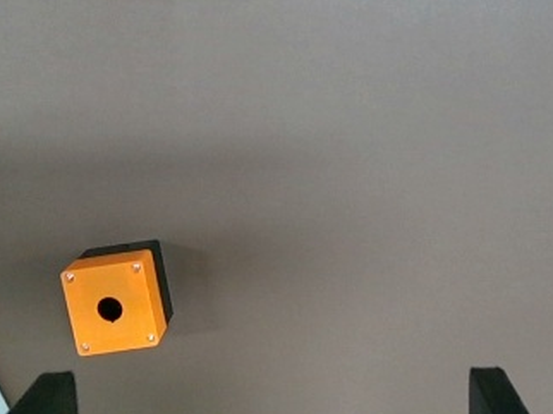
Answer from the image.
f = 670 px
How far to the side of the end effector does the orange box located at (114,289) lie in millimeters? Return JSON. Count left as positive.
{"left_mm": 161}
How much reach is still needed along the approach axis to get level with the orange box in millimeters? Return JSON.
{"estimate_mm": 398}
